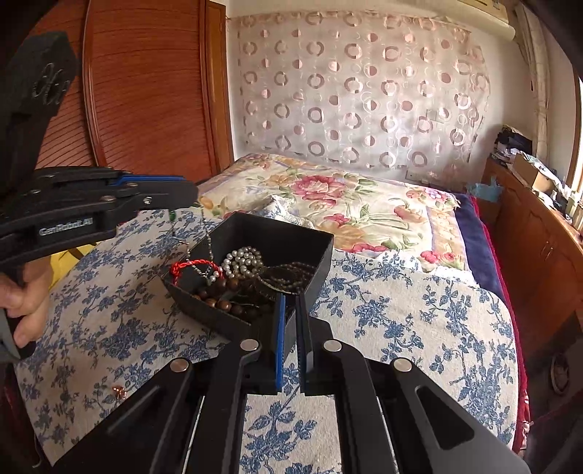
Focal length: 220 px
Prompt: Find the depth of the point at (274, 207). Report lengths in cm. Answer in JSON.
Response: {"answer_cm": 83.8}

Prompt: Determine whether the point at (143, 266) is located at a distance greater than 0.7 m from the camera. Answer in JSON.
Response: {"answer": false}

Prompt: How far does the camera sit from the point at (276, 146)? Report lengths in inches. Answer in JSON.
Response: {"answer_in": 80.6}

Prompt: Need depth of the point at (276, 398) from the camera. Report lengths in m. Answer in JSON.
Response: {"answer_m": 0.155}

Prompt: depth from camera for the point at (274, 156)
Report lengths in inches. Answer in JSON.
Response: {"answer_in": 53.2}

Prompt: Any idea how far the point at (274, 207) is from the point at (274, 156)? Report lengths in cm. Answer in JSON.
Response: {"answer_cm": 66.5}

